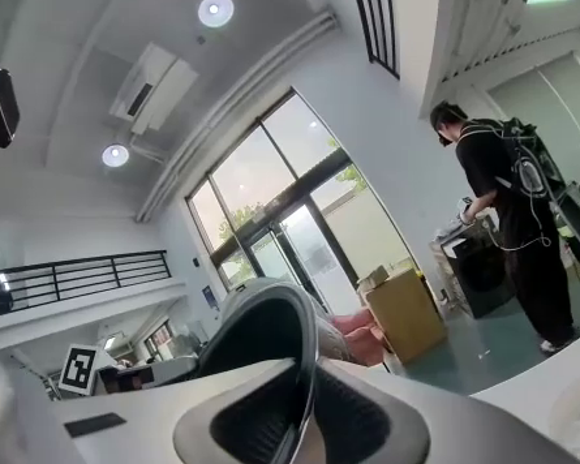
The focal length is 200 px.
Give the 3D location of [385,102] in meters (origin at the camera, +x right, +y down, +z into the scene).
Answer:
(1.376, -2.007, 2.584)

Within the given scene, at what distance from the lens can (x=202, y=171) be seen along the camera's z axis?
4.45 metres

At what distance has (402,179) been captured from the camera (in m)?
2.50

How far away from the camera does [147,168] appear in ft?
14.45

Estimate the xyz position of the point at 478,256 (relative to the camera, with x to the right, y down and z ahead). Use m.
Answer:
(1.720, 0.158, 1.346)

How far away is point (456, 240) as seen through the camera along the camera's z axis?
4.678 feet

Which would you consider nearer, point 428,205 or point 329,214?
point 428,205

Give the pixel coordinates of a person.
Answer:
[515, 211]

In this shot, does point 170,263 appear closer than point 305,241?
No

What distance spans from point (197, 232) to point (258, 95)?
320.0cm

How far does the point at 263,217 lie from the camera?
3739 mm

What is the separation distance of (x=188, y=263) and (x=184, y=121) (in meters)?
3.21

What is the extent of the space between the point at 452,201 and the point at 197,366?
3.08 m

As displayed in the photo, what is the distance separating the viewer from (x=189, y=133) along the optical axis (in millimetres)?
3938

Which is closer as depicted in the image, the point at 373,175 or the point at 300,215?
the point at 373,175

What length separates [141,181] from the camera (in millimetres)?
4576

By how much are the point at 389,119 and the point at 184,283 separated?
17.238ft

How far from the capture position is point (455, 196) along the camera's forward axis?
2.15 meters
